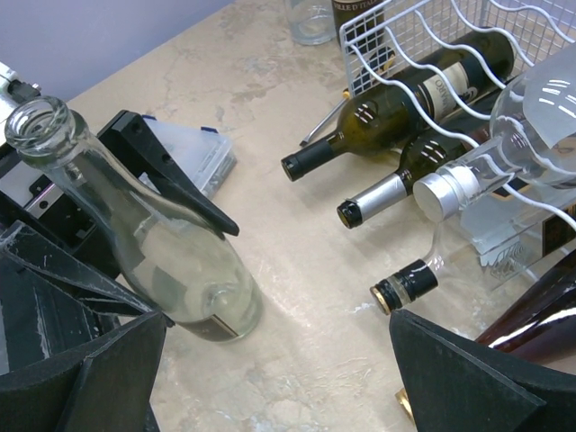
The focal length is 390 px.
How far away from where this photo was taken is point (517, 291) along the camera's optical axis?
0.367 metres

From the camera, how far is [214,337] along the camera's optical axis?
364 millimetres

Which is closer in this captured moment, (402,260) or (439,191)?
(439,191)

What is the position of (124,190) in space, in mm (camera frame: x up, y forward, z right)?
(16, 242, -102)

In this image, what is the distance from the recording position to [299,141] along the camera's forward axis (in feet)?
1.780

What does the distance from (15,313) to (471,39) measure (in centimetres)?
63.9

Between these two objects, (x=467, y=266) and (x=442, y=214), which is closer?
(x=442, y=214)

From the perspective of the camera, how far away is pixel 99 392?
3.53 inches

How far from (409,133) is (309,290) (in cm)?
21.1

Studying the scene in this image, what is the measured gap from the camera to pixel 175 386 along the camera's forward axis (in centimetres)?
39.7

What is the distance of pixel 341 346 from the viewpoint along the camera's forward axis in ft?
1.242

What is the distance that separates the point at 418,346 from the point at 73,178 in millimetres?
205

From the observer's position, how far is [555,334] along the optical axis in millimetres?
289

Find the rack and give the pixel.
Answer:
(399,45)

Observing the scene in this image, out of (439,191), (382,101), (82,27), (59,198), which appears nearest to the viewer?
(439,191)

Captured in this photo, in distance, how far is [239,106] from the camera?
0.615 metres

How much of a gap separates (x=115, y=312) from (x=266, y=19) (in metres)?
0.633

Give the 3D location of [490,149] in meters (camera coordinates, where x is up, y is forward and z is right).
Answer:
(0.045, 0.268, 0.139)
